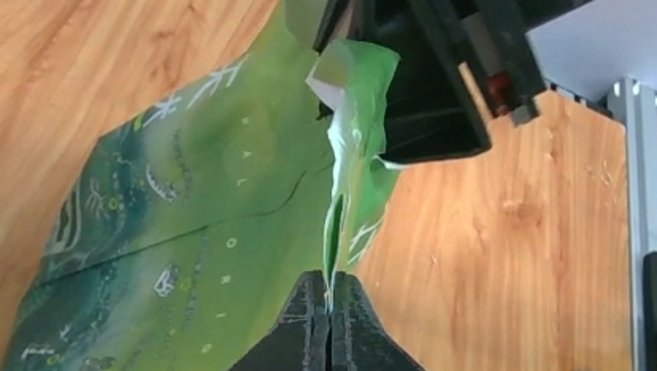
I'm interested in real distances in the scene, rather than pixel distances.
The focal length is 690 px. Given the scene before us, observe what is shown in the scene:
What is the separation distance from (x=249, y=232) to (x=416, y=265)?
0.29 metres

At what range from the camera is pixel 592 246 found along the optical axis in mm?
599

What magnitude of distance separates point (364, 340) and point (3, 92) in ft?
1.38

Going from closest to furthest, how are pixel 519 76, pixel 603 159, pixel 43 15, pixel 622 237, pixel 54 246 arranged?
1. pixel 519 76
2. pixel 54 246
3. pixel 43 15
4. pixel 622 237
5. pixel 603 159

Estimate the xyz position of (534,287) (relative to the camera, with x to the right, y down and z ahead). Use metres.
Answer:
(0.166, 0.083, 0.551)

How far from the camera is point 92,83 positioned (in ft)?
1.58

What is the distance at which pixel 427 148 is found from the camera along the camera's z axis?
0.26 metres

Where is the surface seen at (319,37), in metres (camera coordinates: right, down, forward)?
(-0.003, -0.055, 0.258)

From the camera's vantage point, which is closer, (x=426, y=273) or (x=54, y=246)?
(x=54, y=246)

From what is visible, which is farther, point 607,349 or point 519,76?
point 607,349

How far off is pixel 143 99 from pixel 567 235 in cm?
36.9

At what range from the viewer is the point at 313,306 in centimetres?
11.8

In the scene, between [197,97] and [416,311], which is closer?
[197,97]

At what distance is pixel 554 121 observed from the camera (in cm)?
65.8

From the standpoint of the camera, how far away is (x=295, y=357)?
0.10 m

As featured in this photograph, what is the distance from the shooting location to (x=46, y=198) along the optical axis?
43.1 cm

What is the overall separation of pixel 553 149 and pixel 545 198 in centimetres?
5.9

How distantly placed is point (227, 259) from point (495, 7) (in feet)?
0.41

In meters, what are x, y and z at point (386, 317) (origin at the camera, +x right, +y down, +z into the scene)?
(0.041, 0.094, 0.485)

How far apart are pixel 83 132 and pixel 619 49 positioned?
54.0cm

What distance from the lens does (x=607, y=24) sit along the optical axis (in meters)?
0.69

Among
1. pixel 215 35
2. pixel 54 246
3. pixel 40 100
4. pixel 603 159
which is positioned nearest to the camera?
pixel 54 246

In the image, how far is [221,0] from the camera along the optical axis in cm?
56.5
